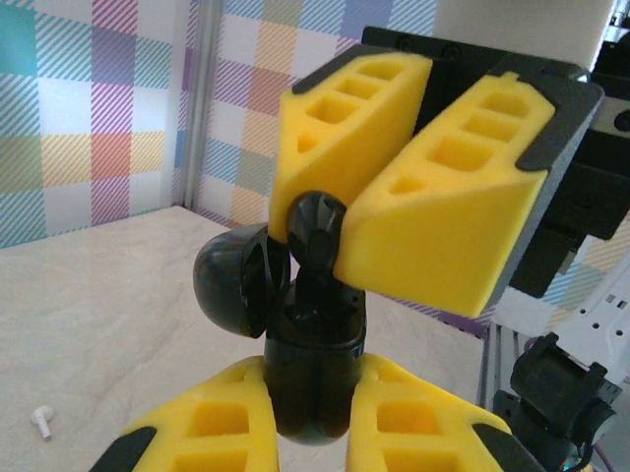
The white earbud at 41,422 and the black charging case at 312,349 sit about 16 in from each other.
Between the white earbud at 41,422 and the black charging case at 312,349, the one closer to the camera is the black charging case.
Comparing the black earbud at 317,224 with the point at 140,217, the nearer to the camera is the black earbud at 317,224.
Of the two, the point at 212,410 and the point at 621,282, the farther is the point at 621,282.
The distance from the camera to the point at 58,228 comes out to 27 in.
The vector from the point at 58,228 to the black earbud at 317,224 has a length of 30 in.
